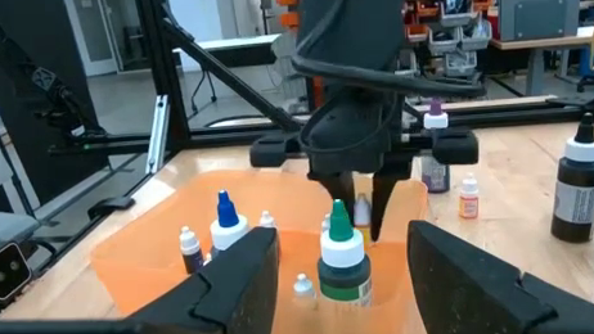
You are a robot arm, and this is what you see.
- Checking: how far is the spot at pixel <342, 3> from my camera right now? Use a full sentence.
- In this image, the depth of the spot at pixel <342, 3> is roughly 0.234 m.
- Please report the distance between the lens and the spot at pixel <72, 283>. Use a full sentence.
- Along the camera's viewing axis, the spot at pixel <72, 283> is 0.427 m out.
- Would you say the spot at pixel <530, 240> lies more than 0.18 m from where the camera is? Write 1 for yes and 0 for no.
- 1
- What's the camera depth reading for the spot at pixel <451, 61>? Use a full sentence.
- The distance from the camera to the spot at pixel <451, 61> is 2.029 m.
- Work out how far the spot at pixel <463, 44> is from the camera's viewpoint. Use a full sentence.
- From the lens, the spot at pixel <463, 44> is about 1.927 m away.
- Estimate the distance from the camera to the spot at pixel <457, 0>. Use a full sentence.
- The spot at pixel <457, 0> sits 1.866 m from the camera.
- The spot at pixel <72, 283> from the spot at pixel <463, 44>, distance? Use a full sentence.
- As the crow flies, the spot at pixel <72, 283> to the spot at pixel <463, 44> is 1.935 m.
